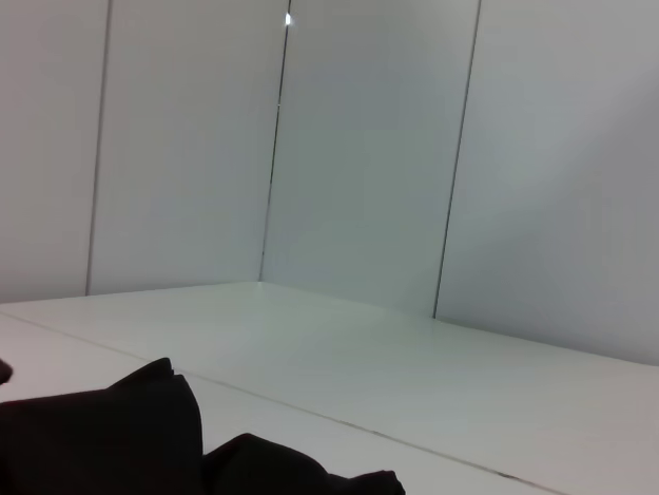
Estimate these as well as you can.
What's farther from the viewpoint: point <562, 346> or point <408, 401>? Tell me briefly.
Point <562, 346>, I'd say.
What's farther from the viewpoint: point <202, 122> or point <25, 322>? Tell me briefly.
Point <202, 122>, I'd say.
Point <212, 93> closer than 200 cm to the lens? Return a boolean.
true
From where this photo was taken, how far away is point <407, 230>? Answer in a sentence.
It's roughly 112.2 cm from the lens.
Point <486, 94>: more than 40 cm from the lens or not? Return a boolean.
true
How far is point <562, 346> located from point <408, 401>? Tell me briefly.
Roughly 45.5 cm in a straight line.
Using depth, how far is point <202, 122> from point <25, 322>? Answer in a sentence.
My estimate is 48.3 cm.
